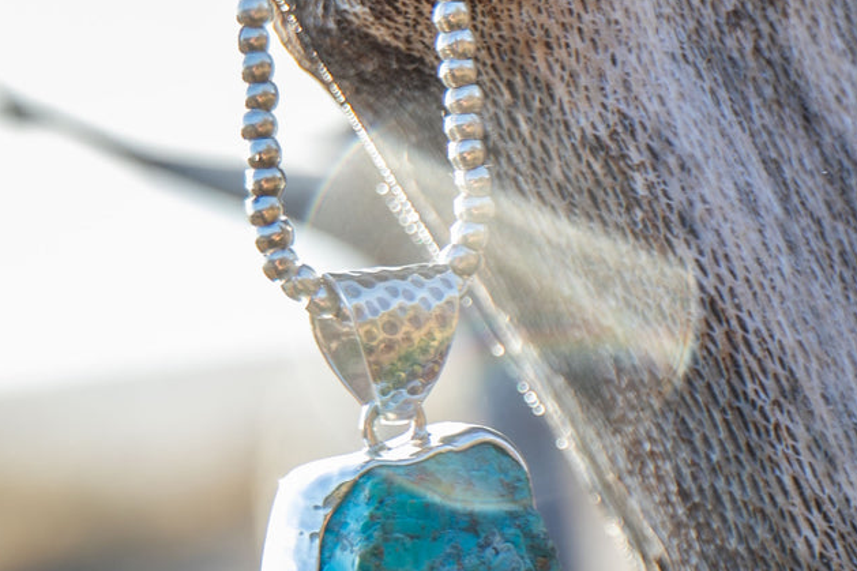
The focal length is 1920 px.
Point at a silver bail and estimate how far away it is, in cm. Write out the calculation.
Location: (386, 334)
Edges: (386, 270), (388, 420)
Span in the image = sqrt((388 - 386)**2 + (420 - 270)**2) = 150 px
True span ~ 1.1 cm
Depth = focal length * true span / span in the image = 1920 * 1.1 / 150 = 14.1 cm
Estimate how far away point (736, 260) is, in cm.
12.6
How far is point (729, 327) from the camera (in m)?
0.126
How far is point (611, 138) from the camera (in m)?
0.124
